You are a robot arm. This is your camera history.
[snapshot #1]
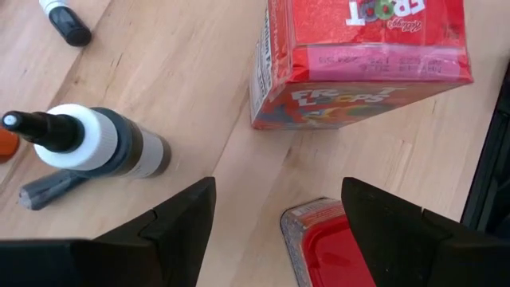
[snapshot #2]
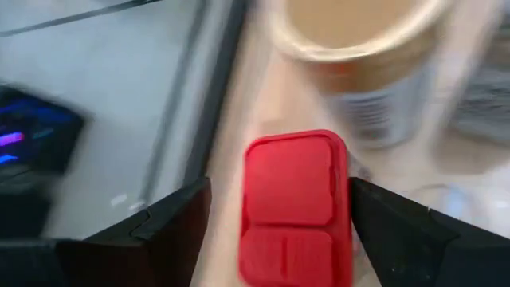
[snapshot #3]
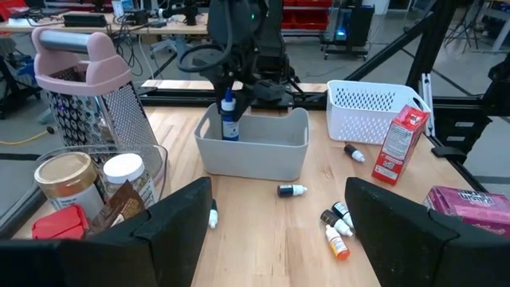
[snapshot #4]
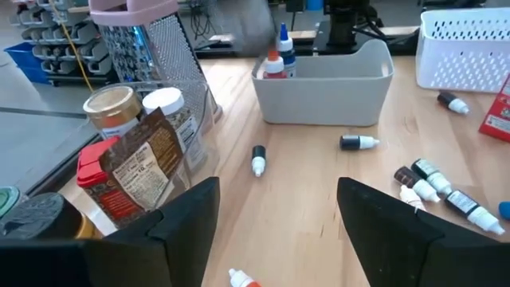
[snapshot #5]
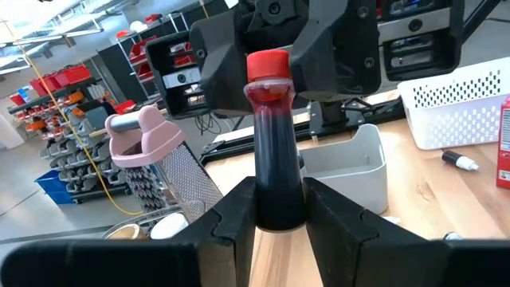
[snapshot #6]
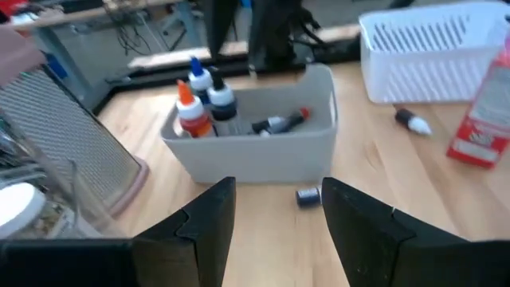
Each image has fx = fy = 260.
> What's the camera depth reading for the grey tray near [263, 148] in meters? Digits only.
0.259
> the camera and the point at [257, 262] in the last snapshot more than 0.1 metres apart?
Yes
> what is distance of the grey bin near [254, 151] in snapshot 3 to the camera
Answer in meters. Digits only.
0.411
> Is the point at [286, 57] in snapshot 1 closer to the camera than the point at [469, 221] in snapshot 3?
Yes
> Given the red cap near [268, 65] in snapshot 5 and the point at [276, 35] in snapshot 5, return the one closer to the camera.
red cap near [268, 65] in snapshot 5
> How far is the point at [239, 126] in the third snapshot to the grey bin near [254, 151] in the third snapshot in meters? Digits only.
0.124
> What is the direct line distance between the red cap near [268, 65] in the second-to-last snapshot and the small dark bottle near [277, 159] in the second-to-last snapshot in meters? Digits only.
0.036
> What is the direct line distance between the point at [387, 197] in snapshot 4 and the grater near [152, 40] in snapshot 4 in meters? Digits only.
0.334
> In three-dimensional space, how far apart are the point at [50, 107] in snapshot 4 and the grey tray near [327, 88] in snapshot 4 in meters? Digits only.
3.118
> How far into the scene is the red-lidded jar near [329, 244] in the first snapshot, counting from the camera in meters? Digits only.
0.121
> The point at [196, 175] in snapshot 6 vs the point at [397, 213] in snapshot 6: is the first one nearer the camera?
No
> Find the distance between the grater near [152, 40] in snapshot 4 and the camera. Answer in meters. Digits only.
0.324
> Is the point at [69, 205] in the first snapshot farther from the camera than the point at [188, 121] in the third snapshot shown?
No
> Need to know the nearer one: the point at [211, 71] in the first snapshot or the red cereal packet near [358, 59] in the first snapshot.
red cereal packet near [358, 59] in the first snapshot
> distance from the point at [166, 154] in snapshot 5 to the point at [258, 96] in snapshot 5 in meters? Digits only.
0.293
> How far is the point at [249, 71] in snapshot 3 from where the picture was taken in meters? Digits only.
0.415
